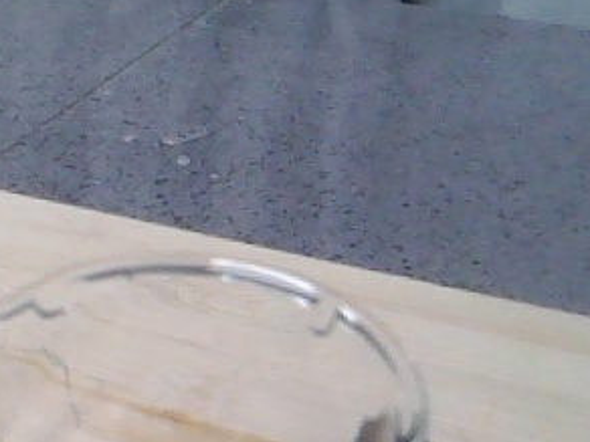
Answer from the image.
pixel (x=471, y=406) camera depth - 197 mm
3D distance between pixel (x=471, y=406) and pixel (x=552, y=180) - 167 mm
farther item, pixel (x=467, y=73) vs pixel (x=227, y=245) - Pixel (x=467, y=73)
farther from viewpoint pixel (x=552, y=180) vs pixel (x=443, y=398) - Pixel (x=552, y=180)
